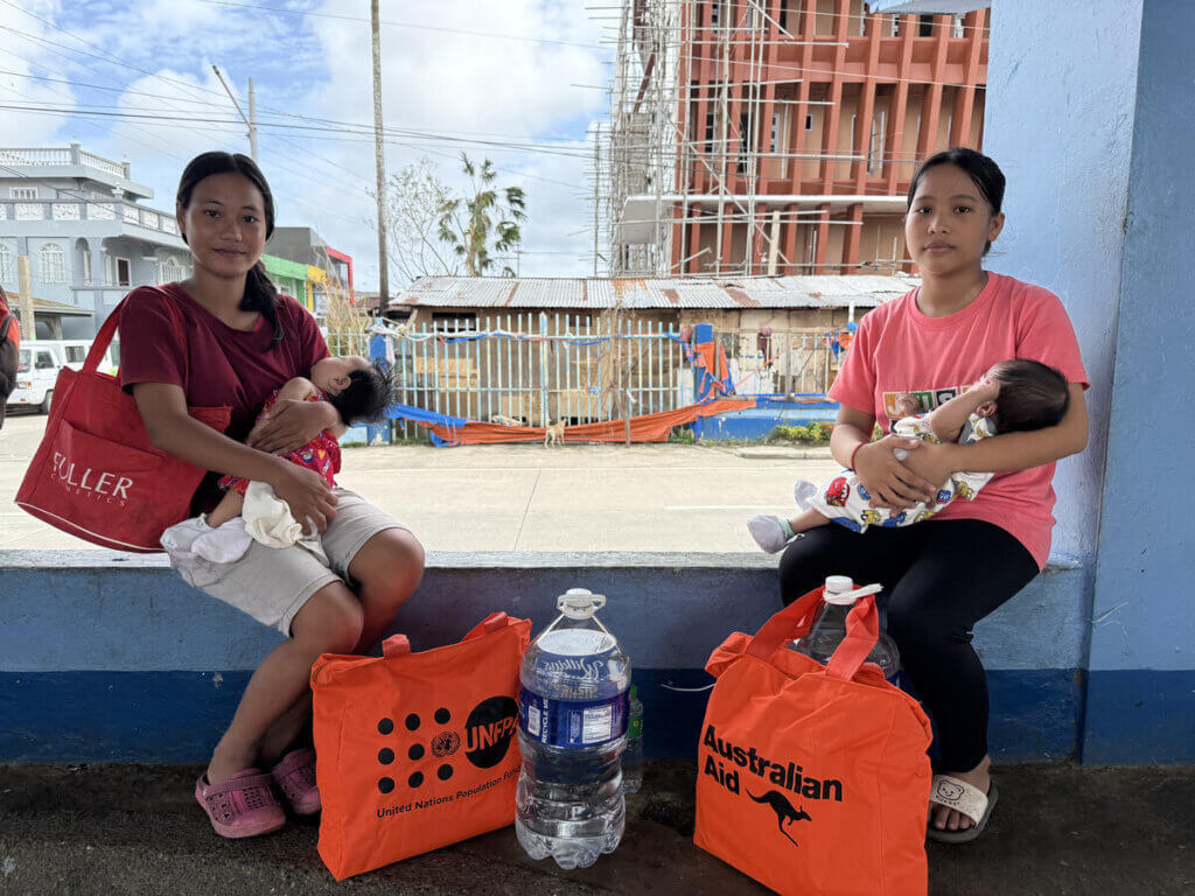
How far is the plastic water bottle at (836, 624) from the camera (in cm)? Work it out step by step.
Endpoints: (796, 642), (899, 670)
Physical size ≈ 27.9 cm
Apparent size = √((899 - 796)² + (670 - 642)²) = 107 px
Focal length ≈ 750 px
Depth = focal length · physical size / apparent size = 750 · 27.9 / 107 = 195.6 cm
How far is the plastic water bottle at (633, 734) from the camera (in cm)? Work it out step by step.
Endpoints: (633, 684), (633, 794)
Physical size ≈ 31.3 cm
Apparent size = 794 - 684 = 110 px
Depth = focal length · physical size / apparent size = 750 · 31.3 / 110 = 213.4 cm
